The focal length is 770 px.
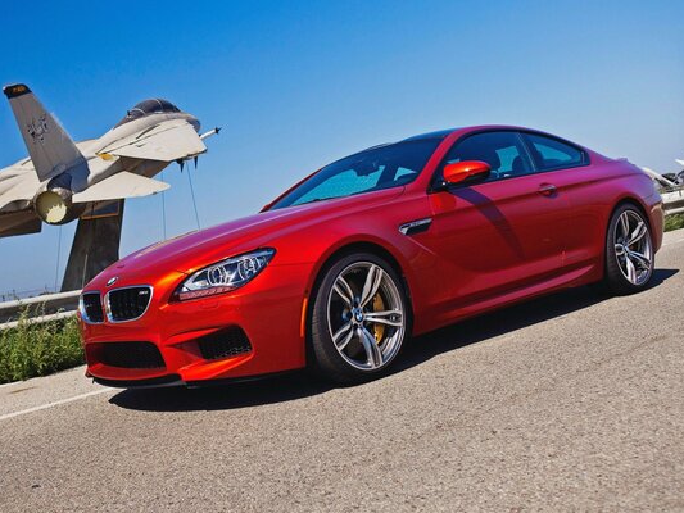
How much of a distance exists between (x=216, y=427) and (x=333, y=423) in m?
0.61

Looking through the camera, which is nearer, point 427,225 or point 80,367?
point 427,225

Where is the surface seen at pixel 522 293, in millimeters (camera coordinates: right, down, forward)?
(1203, 243, 5146)

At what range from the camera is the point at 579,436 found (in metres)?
2.89

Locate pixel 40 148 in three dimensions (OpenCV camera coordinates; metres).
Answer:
(-12.94, -4.65, 33.06)

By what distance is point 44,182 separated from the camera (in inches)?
1305

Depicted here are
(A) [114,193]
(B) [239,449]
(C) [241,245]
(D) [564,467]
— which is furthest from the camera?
(A) [114,193]

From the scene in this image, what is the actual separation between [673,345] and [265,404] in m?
2.23

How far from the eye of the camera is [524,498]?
93.5 inches

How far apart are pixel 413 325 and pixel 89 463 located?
1.96m

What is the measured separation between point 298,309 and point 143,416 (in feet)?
3.53

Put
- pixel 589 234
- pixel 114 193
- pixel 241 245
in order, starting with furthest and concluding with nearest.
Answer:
pixel 114 193, pixel 589 234, pixel 241 245

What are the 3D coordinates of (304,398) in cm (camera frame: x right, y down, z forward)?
(-20, 75, 408)

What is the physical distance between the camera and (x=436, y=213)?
15.5ft

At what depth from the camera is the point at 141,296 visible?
402 cm

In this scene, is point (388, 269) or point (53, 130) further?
point (53, 130)

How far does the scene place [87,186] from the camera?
33356 millimetres

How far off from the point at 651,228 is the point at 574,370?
294 centimetres

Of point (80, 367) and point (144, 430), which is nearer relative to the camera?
point (144, 430)

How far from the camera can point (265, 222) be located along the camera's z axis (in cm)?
443

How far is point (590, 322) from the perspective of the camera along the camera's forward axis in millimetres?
5169

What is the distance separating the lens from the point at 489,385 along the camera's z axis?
3.83 meters

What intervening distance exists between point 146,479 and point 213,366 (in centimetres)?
87
